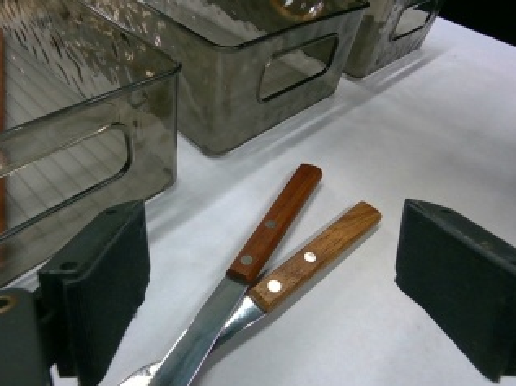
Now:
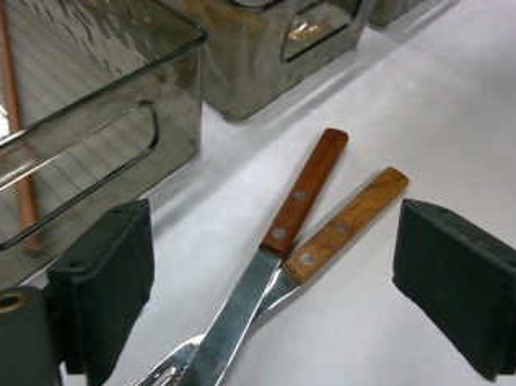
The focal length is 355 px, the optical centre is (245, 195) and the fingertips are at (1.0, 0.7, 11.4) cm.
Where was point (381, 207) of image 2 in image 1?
[352, 239]
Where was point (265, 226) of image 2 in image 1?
[235, 253]
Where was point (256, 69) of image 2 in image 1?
[232, 106]
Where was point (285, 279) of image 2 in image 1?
[251, 306]
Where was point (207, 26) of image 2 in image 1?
[181, 59]
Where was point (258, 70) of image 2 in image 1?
[234, 108]
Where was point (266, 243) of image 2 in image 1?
[233, 269]
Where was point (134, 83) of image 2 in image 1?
[106, 105]
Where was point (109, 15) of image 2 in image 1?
[98, 54]
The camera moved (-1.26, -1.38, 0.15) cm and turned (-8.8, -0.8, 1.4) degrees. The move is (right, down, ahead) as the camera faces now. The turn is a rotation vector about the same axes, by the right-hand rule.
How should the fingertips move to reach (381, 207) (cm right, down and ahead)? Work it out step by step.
In image 1: (352, 239)
Lens distortion: small
Without the rotation = (352, 239) rotated by (8.8, 0.8, -1.4) degrees = (357, 182)
Shift in y = 182 - 207 = -25 px
Pixels from centre = 182 - 195 = -13 px
Depth = (focal length × move down - pixels from centre × move ahead) / shift = (355 × (-1.38) - (-13) × 0.15) / (-25) = (-489.9 - (-1.95)) / (-25) = -487.95 / (-25) = 19.5 cm
Right of the camera = (x - centre x) × depth / focal length = (381 - 245) × 19.5 / 355 = 7.5 cm
Down from the camera = (y - centre y) × depth / focal length = (207 - 195) × 19.5 / 355 = 0.7 cm
Offset = (right, down, depth) - fingertips = (7.5, 0.7, 19.5) - (1.0, 0.7, 11.4) = (6.5, 0.0, 8.1) cm
Between the fingers? no
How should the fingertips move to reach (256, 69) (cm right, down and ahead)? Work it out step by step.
In image 1: (232, 106)
Lens distortion: small
Without the rotation = (232, 106) rotated by (8.8, 0.8, -1.4) degrees = (233, 46)
Shift in x = 233 - 256 = -23 px
Pixels from centre = 233 - 245 = -12 px
Depth = (focal length × move right - pixels from centre × move ahead) / shift = (355 × (-1.26) - (-12) × 0.15) / (-23) = (-447.3 - (-1.8)) / (-23) = -445.5 / (-23) = 19.4 cm
Right of the camera = (x - centre x) × depth / focal length = (256 - 245) × 19.4 / 355 = 0.6 cm
Down from the camera = (y - centre y) × depth / focal length = (69 - 195) × 19.4 / 355 = -6.9 cm
Offset = (right, down, depth) - fingertips = (0.6, -6.9, 19.4) - (1.0, 0.7, 11.4) = (-0.4, -7.6, 8.0) cm
Between the fingers? no
